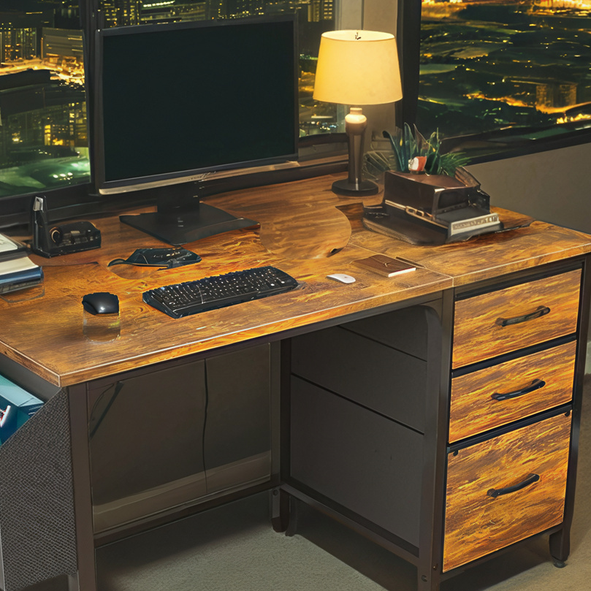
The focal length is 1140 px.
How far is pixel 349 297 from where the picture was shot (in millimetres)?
2413

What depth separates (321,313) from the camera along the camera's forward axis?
233cm

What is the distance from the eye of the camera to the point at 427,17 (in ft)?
11.8

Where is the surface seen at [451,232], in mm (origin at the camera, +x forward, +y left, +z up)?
(2751, -371, 150)

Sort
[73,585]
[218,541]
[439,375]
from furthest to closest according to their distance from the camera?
[218,541]
[439,375]
[73,585]

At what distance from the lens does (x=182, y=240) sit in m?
2.72

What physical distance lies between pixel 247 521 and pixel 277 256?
3.17 feet

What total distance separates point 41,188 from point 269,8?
2.82 ft

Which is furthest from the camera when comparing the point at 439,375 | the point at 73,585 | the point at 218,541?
the point at 218,541

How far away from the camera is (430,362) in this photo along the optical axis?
2.62 m

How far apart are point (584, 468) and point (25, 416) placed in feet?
6.88

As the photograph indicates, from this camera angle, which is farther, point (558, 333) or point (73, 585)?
point (558, 333)

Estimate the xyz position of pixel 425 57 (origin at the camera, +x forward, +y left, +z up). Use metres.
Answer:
(3.65, -0.41, 0.75)

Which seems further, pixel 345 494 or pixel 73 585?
pixel 345 494

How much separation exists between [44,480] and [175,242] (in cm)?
79

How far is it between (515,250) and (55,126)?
4.01 feet

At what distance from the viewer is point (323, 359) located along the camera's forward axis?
2965mm

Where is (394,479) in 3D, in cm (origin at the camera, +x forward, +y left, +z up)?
(284, -25, -46)

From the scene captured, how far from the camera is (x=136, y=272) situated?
2546mm

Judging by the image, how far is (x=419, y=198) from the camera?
9.15 ft

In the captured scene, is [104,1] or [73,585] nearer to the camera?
[73,585]

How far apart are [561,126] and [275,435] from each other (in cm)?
164

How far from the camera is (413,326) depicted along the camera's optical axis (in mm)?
2663
